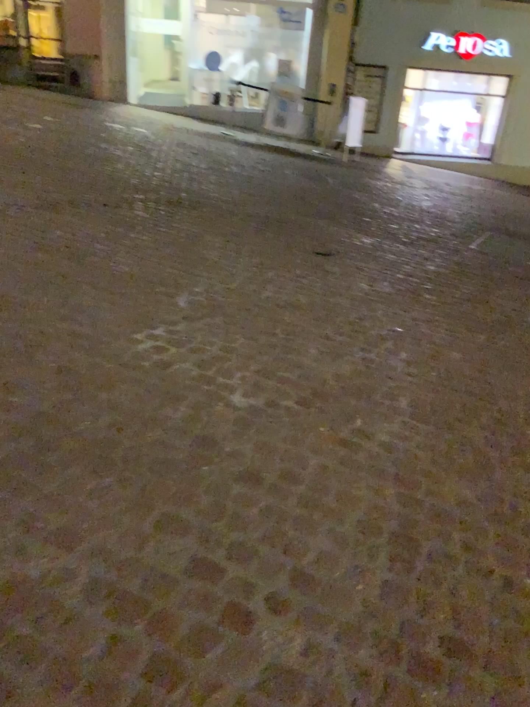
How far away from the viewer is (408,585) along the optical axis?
65.1 inches

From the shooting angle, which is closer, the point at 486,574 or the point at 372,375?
the point at 486,574

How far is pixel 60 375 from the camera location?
2350 millimetres

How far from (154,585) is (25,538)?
0.39m

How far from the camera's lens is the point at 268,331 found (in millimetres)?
3098

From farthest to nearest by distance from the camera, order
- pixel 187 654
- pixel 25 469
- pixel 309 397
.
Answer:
pixel 309 397 → pixel 25 469 → pixel 187 654

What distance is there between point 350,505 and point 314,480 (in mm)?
154

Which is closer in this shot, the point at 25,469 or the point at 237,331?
the point at 25,469

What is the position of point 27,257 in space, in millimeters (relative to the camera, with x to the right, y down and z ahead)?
(-1417, -533, 3500)

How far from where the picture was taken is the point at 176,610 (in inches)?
57.3

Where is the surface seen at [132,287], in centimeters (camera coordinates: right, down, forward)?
(-75, -33, 334)

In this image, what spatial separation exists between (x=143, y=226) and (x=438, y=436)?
9.62 ft

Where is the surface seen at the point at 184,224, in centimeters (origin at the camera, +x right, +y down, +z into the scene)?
(-64, -99, 475)

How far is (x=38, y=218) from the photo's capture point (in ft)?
13.8

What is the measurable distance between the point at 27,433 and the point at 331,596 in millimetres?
1135

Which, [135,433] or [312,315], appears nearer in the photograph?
[135,433]

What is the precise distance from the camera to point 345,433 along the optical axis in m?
2.31

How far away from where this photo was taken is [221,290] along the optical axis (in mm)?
3541

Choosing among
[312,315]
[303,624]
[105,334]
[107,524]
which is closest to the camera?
[303,624]

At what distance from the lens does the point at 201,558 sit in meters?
1.62

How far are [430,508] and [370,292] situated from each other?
2.24m

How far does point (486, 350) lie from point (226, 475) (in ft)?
6.72

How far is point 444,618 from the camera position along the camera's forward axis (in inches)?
61.8
